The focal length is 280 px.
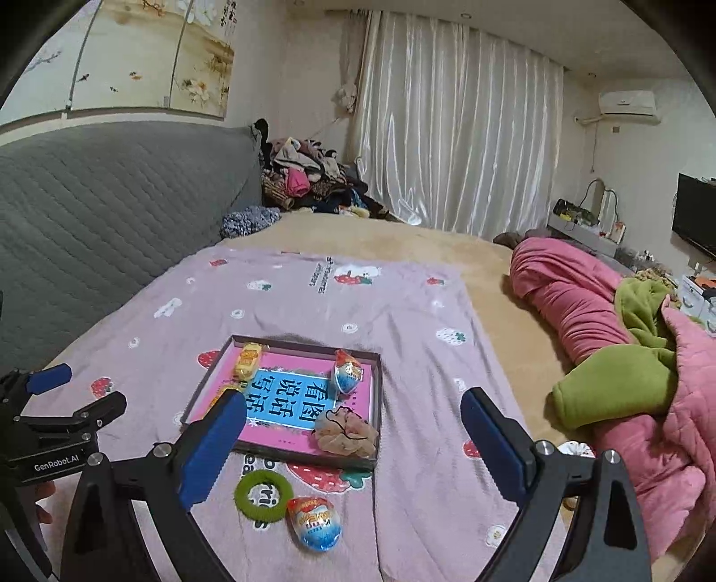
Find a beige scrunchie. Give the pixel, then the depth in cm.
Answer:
(345,432), 34.4 cm

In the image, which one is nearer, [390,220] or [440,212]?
[390,220]

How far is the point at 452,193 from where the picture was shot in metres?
2.38

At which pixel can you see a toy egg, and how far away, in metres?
(347,375), 0.449 metres

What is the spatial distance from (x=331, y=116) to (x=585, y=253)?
8.091 feet

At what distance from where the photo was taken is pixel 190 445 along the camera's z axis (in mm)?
70

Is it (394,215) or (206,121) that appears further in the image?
(394,215)

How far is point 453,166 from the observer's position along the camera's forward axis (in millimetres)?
2244

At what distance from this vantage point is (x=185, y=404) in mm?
393

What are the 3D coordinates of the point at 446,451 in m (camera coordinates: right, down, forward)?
(0.140, 0.212, 0.367)

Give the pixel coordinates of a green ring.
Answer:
(261, 489)

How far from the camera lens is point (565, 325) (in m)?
0.59

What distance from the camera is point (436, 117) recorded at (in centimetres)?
198.9

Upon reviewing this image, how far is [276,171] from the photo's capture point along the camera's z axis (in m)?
1.72

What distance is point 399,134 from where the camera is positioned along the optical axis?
210.5cm

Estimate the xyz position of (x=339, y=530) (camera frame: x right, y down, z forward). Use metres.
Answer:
(-0.018, 0.245, 0.238)

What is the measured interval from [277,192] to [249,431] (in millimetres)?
1623

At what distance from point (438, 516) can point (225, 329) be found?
0.55m

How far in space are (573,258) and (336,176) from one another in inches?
69.24

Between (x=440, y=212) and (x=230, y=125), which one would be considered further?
(x=440, y=212)

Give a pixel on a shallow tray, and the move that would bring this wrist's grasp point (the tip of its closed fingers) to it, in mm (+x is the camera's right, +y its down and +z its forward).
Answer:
(378, 403), offset (37, 112, 306)
